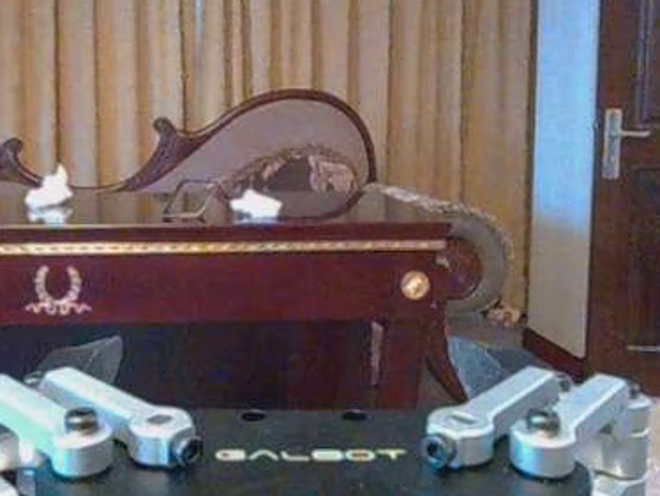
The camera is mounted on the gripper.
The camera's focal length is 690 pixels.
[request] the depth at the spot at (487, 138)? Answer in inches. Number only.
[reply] 132.7
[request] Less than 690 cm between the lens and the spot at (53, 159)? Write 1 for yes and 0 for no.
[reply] 1
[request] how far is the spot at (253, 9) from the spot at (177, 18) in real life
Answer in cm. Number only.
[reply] 34.7
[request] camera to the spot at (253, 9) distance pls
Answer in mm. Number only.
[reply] 3045
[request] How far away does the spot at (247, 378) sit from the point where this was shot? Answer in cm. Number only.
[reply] 147.0
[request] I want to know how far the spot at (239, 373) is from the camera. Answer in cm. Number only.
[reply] 146.3
